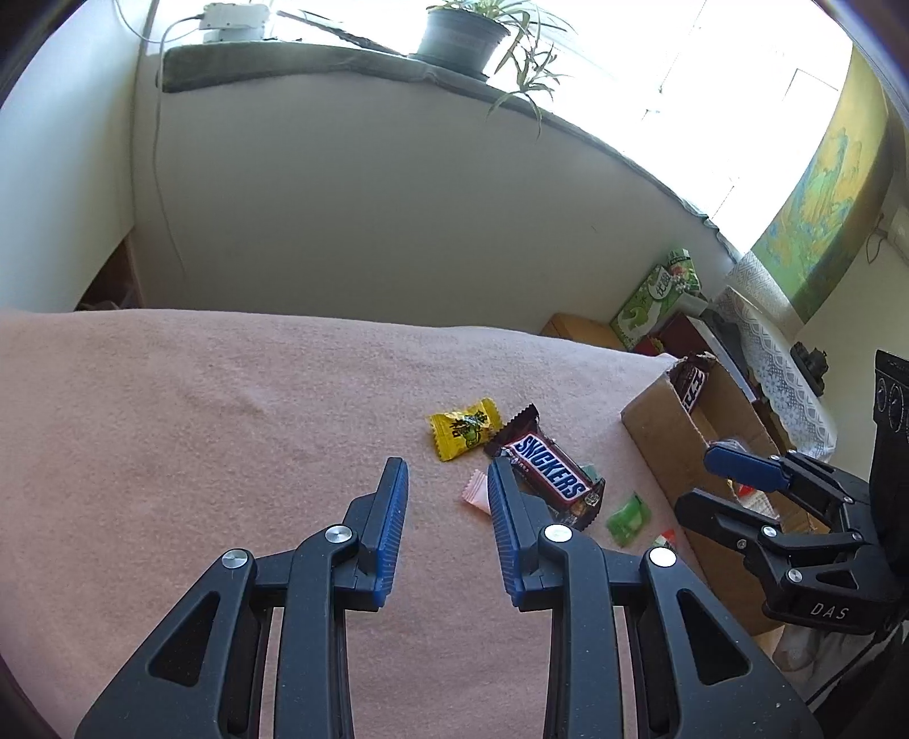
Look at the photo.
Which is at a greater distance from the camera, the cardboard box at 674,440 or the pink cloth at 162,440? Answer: the cardboard box
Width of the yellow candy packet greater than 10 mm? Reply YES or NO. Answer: YES
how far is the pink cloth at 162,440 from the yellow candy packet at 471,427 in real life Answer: 181 mm
